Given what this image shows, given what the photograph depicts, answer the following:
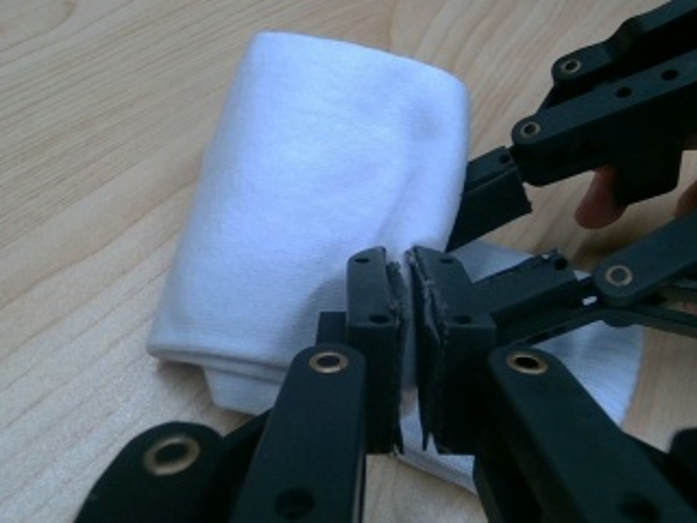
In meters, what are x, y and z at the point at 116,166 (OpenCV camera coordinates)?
(-0.076, -0.031, 0.154)

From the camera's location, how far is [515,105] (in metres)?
0.214

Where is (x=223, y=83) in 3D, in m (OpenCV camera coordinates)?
(-0.050, -0.071, 0.187)

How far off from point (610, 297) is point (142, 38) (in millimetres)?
199

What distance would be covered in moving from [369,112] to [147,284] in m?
0.078

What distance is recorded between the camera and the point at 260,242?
0.092 metres

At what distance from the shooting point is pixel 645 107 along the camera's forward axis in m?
0.111

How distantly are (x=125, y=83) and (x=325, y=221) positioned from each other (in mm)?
130

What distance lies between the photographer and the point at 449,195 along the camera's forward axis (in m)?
0.099

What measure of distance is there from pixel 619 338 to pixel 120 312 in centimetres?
13.0

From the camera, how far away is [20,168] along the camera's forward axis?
147mm

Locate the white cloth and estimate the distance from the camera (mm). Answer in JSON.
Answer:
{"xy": [327, 186], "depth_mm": 96}

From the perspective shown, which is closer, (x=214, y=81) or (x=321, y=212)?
(x=321, y=212)

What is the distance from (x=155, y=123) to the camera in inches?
6.64

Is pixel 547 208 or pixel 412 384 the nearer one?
pixel 412 384

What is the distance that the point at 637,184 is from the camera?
0.139m

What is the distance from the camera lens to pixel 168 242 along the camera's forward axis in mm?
140

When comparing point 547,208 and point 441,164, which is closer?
point 441,164
